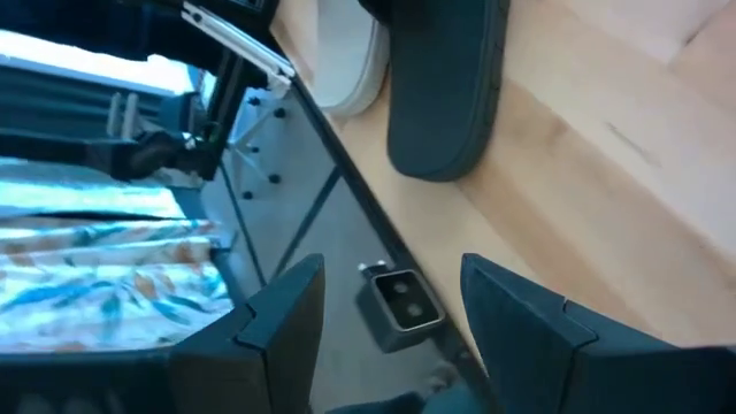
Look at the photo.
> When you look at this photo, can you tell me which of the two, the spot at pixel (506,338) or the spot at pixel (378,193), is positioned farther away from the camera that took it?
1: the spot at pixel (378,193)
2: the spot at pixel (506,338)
1
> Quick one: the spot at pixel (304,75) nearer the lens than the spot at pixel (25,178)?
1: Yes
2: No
1
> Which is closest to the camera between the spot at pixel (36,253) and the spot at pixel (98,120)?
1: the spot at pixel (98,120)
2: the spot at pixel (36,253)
2
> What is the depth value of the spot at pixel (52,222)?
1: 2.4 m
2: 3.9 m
1
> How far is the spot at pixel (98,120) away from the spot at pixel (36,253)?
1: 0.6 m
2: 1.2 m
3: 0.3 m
2
